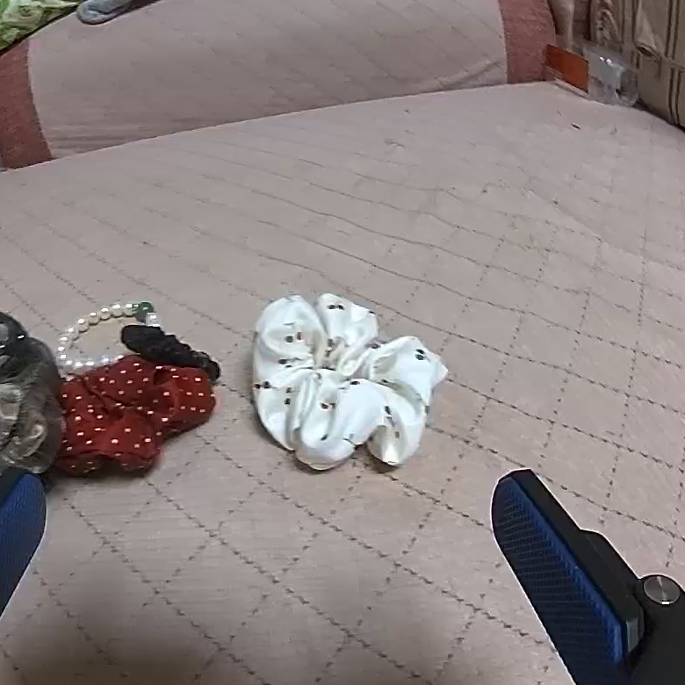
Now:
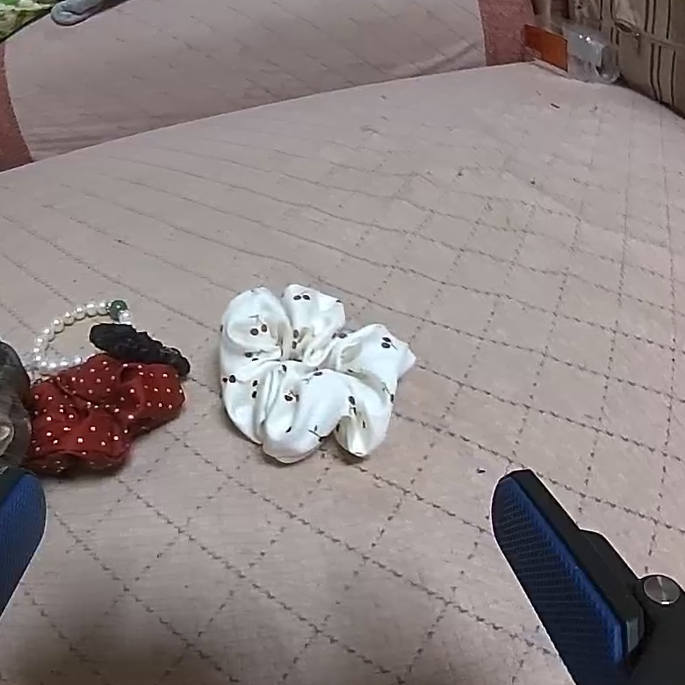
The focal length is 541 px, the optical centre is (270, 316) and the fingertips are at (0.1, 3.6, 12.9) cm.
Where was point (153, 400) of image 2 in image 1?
[186, 404]
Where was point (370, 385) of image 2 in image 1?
[405, 395]
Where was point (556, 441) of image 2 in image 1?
[579, 456]
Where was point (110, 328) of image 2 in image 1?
[140, 330]
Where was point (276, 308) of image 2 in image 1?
[310, 317]
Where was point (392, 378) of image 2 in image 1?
[427, 390]
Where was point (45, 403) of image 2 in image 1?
[73, 402]
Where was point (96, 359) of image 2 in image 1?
[126, 360]
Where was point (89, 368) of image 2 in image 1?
[119, 369]
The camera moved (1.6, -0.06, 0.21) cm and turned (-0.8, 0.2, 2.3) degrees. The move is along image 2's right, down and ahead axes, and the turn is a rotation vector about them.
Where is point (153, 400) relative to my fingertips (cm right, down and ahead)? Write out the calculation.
Same point in image 1: (186, 404)
Lens distortion: small
Corrected for the turn = (186, 404) rotated by (0.8, -0.2, -2.3) degrees = (188, 400)
Parallax in x = 188 − 153 = 35 px
Pixels from centre = 188 − 270 = -82 px
Depth = (focal length × move right − pixels from centre × move ahead) / parallax = (541 × 1.6 − (-82) × 0.21) / 35 = (865.6 − (-17.22)) / 35 = 882.82 / 35 = 25.2 cm
Right of the camera ≈ -5.6 cm
Down from the camera ≈ 4.0 cm
From the fingertips = (right, down, depth) − fingertips = (-5.6, 4.0, 25.2) − (0.1, 3.6, 12.9) = (-5.7, 0.4, 12.3) cm
Between the fingers? no
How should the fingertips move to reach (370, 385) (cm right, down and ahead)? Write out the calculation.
Same point in image 1: (405, 395)
Lens distortion: small
Corrected for the turn = (405, 395) rotated by (0.8, -0.2, -2.3) degrees = (406, 382)
Parallax in x = 406 − 370 = 36 px
Pixels from centre = 406 − 270 = 136 px
Depth = (focal length × move right − pixels from centre × move ahead) / parallax = (541 × 1.6 − 136 × 0.21) / 36 = (865.6 − 28.56) / 36 = 837.04 / 36 = 23.3 cm
Right of the camera = (x − centre x) × depth / focal length = (370 − 270) × 23.3 / 541 = 4.3 cm
Down from the camera = (y − centre y) × depth / focal length = (385 − 316) × 23.3 / 541 = 3.0 cm
From the fingertips = (right, down, depth) − fingertips = (4.3, 3.0, 23.3) − (0.1, 3.6, 12.9) = (4.2, -0.6, 10.4) cm
Between the fingers? no
